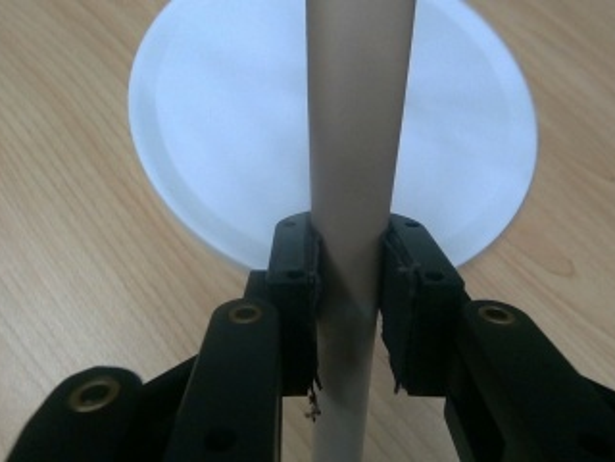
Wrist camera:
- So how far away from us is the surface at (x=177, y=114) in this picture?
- Looks like 0.202 m.
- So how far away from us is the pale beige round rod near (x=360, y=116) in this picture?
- Looks like 0.074 m.
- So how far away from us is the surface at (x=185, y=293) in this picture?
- Looks like 0.180 m.
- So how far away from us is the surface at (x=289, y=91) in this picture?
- Looks like 0.216 m.
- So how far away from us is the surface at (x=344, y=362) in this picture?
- Looks like 0.107 m.
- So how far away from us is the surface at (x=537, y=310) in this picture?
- Looks like 0.194 m.
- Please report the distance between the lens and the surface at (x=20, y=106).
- Somewhere near 0.205 m.
